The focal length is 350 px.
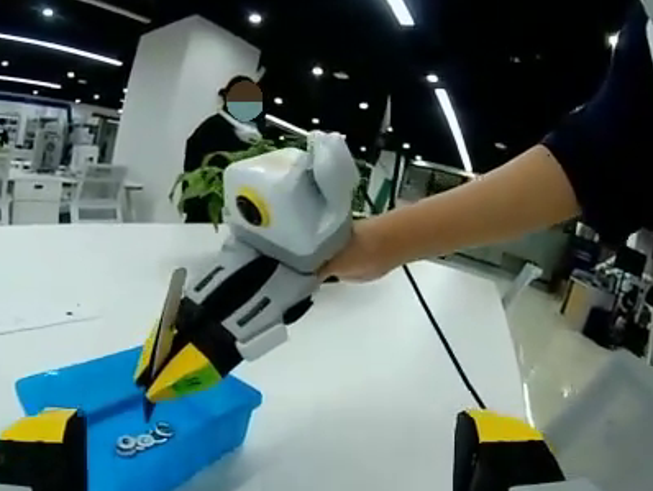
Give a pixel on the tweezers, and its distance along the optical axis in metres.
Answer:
[169, 322], 0.203 metres

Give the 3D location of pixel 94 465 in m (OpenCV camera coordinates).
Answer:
(-0.161, 0.160, 0.170)

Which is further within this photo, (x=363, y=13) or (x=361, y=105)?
(x=361, y=105)

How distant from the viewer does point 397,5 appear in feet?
7.205

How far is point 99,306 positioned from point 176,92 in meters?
3.058

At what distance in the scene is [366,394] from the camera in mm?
395

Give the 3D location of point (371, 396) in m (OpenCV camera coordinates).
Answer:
(0.060, 0.181, 0.392)

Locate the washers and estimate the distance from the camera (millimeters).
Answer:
(141, 440), 213 millimeters

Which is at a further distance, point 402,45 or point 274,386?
point 402,45

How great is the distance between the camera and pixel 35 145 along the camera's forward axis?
2278mm

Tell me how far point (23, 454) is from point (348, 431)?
31.6 cm

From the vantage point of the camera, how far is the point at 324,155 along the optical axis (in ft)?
0.656

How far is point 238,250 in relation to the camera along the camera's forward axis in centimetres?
24.8

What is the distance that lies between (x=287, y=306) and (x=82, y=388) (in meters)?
0.188

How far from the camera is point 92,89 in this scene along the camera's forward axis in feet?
14.755

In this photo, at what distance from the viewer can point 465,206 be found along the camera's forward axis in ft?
0.864

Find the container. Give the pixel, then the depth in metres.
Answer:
[189, 462], 0.191 metres

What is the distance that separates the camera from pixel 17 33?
2479 mm

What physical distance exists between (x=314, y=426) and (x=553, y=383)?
3399 mm

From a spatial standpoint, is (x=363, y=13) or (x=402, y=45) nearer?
(x=363, y=13)
